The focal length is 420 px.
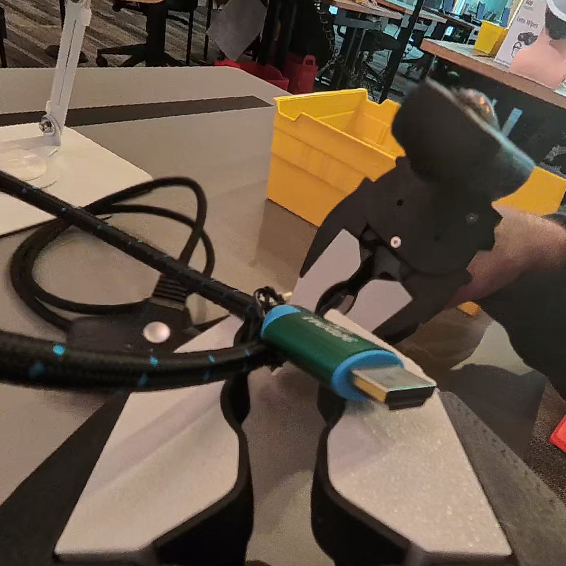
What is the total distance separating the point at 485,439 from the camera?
0.077m

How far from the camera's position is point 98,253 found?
0.351 meters

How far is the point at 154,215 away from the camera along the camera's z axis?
16.48 inches

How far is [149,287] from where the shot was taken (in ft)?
1.090

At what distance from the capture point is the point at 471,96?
17.3 cm

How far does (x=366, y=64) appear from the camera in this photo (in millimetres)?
4656

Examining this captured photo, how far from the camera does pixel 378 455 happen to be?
73mm

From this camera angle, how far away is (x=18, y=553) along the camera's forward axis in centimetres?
5.6
